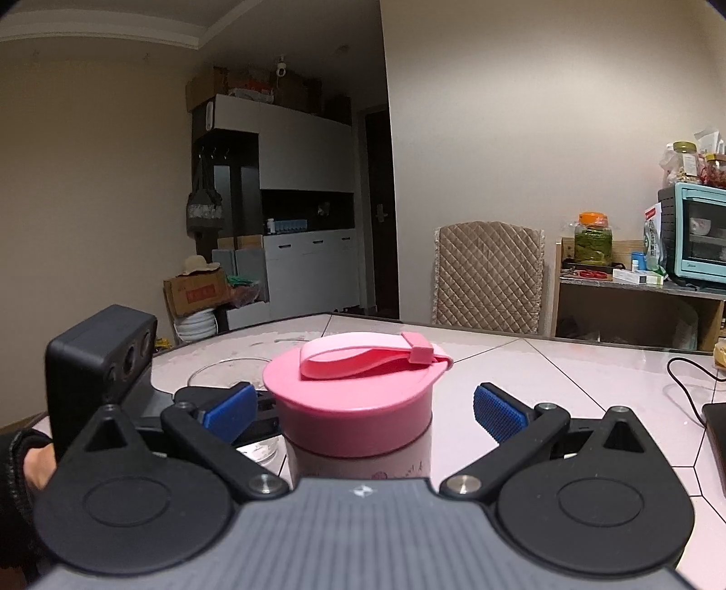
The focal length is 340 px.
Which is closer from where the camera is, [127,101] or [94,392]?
[94,392]

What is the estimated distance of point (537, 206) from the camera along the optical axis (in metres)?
1.15

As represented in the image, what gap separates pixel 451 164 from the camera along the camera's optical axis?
4.307 feet

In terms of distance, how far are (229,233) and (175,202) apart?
0.52 m

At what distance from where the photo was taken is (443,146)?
4.300ft

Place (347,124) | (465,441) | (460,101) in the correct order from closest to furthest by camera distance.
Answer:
(465,441) → (460,101) → (347,124)

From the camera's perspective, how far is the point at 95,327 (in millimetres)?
121

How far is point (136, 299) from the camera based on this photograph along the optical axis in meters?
1.91

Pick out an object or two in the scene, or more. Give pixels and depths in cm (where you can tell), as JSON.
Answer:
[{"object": "black cable", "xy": [683, 387]}, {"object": "padded chair", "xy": [488, 272], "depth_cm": 118.1}, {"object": "cap", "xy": [354, 418], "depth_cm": 13.1}]

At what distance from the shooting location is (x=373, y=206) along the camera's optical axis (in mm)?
3285

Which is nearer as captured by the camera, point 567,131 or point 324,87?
point 567,131

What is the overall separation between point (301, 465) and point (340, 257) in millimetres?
2970

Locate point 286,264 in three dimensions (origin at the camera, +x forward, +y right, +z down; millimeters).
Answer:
(2551, -599, -323)

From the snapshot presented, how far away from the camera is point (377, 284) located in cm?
342.1

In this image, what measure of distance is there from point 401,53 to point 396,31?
14.7cm

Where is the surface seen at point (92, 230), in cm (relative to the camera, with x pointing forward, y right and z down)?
(158.5, -172.2, -47.8)

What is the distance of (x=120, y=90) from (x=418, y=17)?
6.455 feet

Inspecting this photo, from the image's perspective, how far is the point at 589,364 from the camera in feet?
1.41
